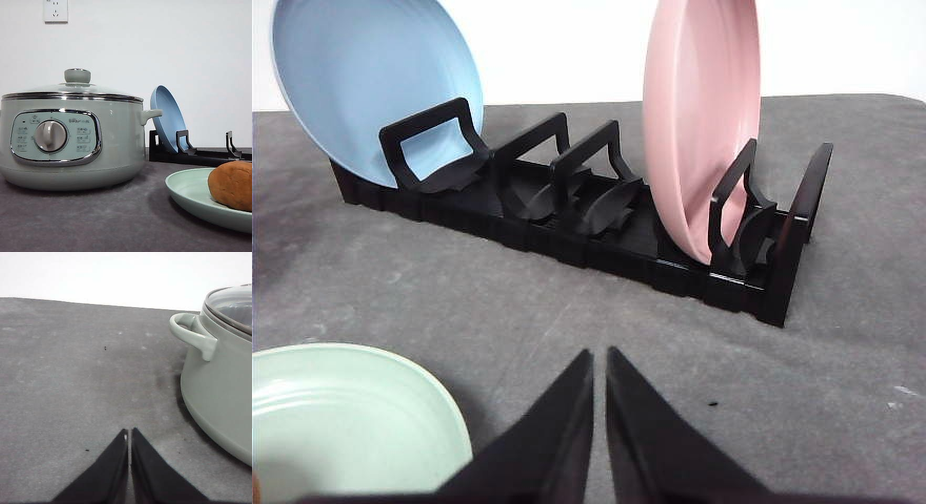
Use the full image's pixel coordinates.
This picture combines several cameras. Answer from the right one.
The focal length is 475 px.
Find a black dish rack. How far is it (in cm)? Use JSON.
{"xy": [600, 225], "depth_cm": 36.8}
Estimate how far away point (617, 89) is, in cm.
68.5
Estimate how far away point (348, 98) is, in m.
0.41
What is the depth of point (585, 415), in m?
0.10
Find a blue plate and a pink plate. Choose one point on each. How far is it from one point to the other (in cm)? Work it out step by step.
Blue plate: pixel (363, 91), depth ≈ 42.3 cm
Pink plate: pixel (699, 116), depth ≈ 34.8 cm
Gap across the image ≈ 28.5 cm
Depth gap = 42.3 − 34.8 = 7.5 cm
Total distance = √(gap across the image² + depth gap²) = √(28.5² + 7.5²) = 29.5 cm
